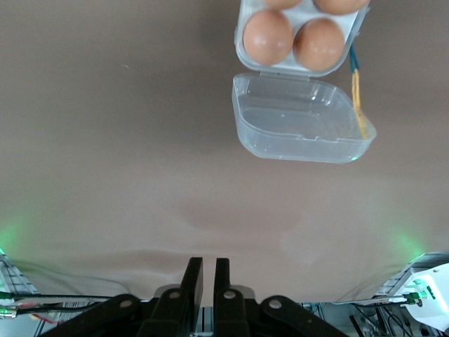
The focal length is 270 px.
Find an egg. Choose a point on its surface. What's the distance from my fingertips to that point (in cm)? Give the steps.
Where the fingertips would meet: pixel (209, 274), depth ≈ 16.4 cm
Egg: pixel (269, 34), depth ≈ 21.4 cm
Forward = object depth − fingertip depth = 21.4 − 16.4 = 5.0 cm
Right of the fingertips ≈ 4.4 cm
Down from the fingertips ≈ -17.0 cm
Distance = √(forward² + right² + down²) = √(5.0² + 4.4² + (-17.0)²) = 18.3 cm
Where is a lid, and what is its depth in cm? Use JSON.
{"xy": [292, 119], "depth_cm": 24.6}
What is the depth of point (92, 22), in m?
0.246
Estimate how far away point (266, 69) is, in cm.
24.6
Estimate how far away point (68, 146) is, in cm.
33.7
